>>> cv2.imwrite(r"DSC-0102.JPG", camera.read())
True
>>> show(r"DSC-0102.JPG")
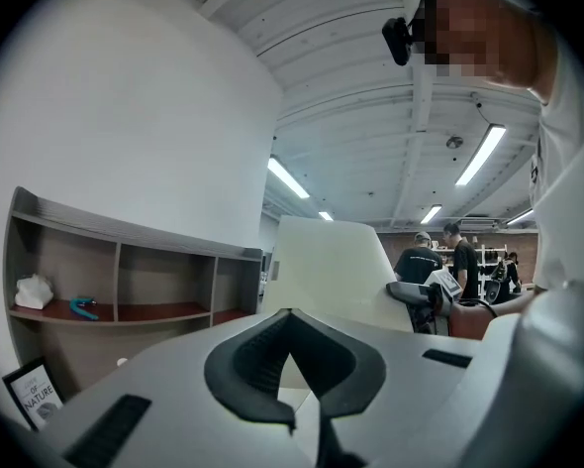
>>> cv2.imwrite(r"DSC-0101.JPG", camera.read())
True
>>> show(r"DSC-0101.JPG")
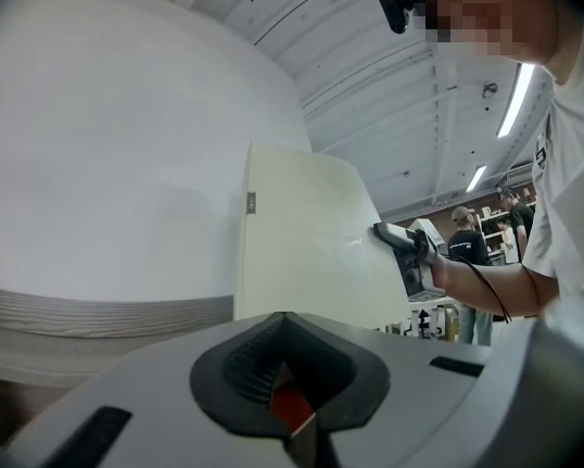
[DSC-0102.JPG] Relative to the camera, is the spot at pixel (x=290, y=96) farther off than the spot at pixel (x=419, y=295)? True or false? true
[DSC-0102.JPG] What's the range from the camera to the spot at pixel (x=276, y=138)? The spot at pixel (x=276, y=138) appears at a camera distance of 2.17 m.
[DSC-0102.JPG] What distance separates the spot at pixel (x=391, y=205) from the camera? From the lens, the spot at pixel (x=391, y=205) is about 3.95 m away.
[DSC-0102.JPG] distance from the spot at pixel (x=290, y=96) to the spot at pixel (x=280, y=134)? Going straight from the spot at pixel (x=290, y=96) to the spot at pixel (x=280, y=134) covers 0.68 m.
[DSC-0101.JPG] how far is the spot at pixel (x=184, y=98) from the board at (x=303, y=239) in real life The spot at pixel (x=184, y=98) lies at a distance from the board at (x=303, y=239) of about 0.58 m.
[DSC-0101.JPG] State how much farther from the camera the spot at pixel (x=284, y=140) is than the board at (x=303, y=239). The depth of the spot at pixel (x=284, y=140) exceeds that of the board at (x=303, y=239) by 0.56 m.
